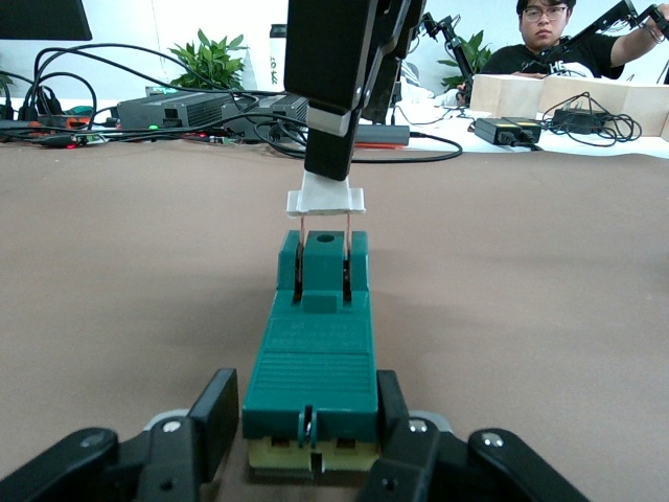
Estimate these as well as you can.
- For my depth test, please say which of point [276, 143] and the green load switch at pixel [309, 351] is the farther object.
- Looks like point [276, 143].
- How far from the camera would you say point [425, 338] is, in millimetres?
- Depth: 205 mm.
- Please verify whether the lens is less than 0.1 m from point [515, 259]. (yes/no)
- No.
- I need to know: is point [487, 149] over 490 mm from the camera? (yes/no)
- Yes.
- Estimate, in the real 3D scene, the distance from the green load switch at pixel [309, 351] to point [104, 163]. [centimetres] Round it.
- Approximately 49 cm.
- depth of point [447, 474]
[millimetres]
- 105 mm or so.
